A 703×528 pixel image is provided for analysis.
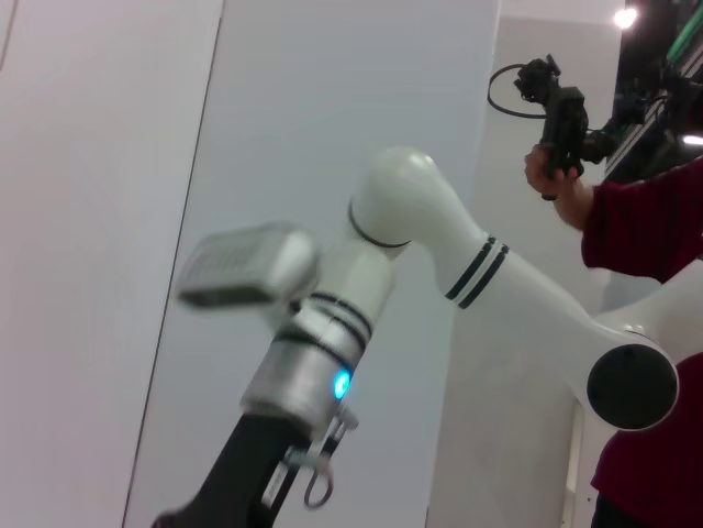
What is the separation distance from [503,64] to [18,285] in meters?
1.887

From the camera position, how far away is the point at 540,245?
206.3 centimetres

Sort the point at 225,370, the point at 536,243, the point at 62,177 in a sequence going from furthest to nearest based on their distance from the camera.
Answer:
the point at 536,243 > the point at 225,370 > the point at 62,177

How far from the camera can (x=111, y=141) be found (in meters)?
0.781

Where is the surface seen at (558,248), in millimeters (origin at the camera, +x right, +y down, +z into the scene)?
(655, -59, 2058)

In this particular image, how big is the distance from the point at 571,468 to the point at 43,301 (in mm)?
1624

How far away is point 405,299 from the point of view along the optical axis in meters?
0.914

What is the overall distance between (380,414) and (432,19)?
0.568m

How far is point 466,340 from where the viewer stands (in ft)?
6.639

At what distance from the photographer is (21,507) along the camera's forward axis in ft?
2.245

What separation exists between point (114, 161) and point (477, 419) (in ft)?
4.820

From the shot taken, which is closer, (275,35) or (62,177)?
(62,177)

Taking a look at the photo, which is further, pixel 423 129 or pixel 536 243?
pixel 536 243

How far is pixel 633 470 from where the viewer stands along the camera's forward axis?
1034mm

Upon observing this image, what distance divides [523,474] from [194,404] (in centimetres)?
131.7

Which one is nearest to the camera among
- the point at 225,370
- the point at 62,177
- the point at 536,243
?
the point at 62,177

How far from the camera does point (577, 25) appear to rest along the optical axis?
2.175m

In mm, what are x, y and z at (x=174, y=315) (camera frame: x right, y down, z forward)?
(-234, 66, 922)

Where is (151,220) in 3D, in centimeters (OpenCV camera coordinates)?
(-25.1, -6.1, 87.3)

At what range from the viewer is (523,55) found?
7.181 feet

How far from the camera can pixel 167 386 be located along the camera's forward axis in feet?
2.970

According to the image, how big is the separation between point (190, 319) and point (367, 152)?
0.340 meters
